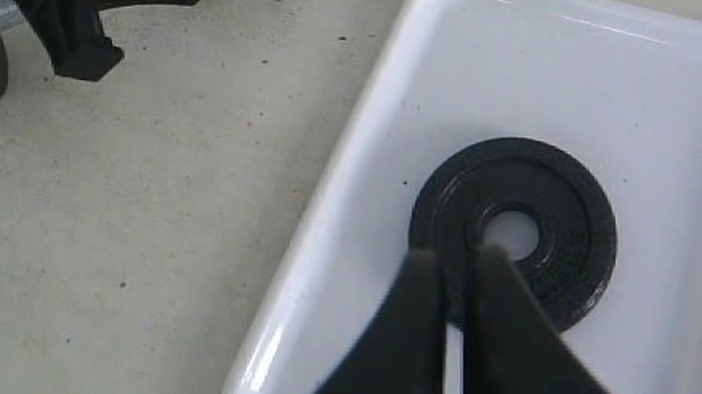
the tray at pixel (701, 109) forward offset from fingertips along the tool axis	10.2 in.
end effector lateral offset to the tray at pixel (701, 109)	Right 4.8 in.
the plate at pixel (550, 223) forward separation from the gripper tips along the tool axis	8.4 in.
the plate at pixel (550, 223) horizontal side vs hand	Right.
